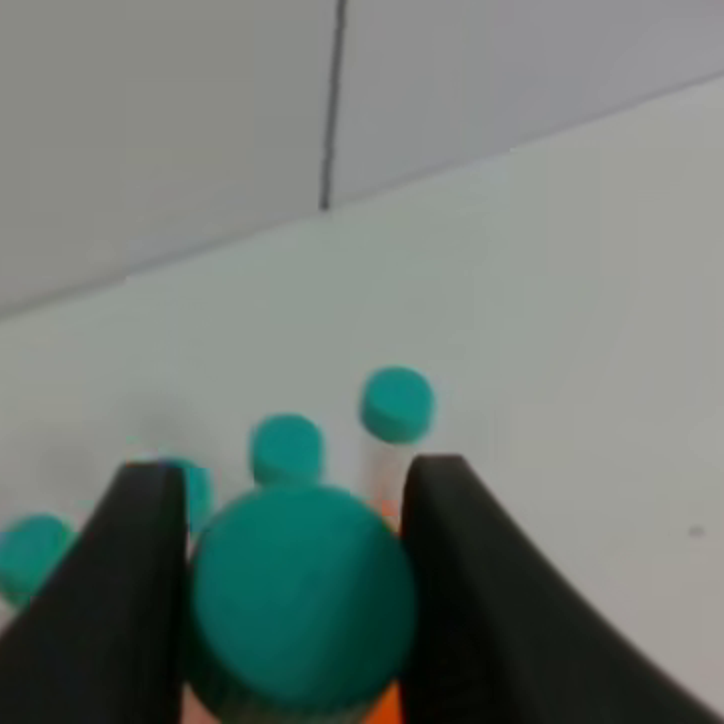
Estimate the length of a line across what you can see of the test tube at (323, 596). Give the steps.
Real size ~ 2.0 cm
Endpoints: (189, 596), (415, 596)
Size in the image = 415 - 189 = 226 px
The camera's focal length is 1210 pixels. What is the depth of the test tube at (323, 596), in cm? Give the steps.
Distance = focal length * real size / size in the image = 1210 * 2.0 / 226 = 10.7 cm
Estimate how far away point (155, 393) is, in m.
0.512
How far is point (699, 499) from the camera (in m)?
0.474
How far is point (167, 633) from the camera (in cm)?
10.0
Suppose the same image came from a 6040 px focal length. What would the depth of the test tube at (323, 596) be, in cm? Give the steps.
Distance = focal length * real size / size in the image = 6040 * 2.0 / 226 = 53.5 cm
